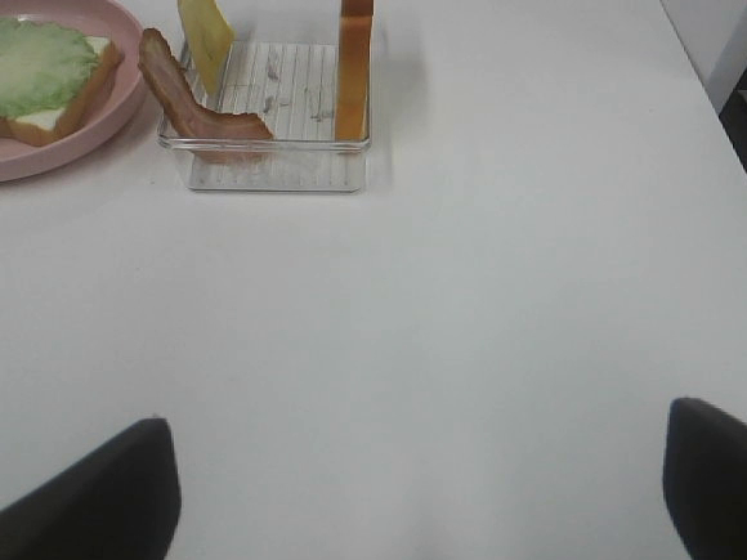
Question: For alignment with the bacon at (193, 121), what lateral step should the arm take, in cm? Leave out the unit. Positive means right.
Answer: -13.8

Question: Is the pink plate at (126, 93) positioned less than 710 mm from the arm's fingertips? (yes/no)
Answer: yes

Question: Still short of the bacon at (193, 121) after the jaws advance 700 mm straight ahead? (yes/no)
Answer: no

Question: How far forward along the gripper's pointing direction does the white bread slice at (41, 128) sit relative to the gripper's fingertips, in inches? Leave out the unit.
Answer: 13.6

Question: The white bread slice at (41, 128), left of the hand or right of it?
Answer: left

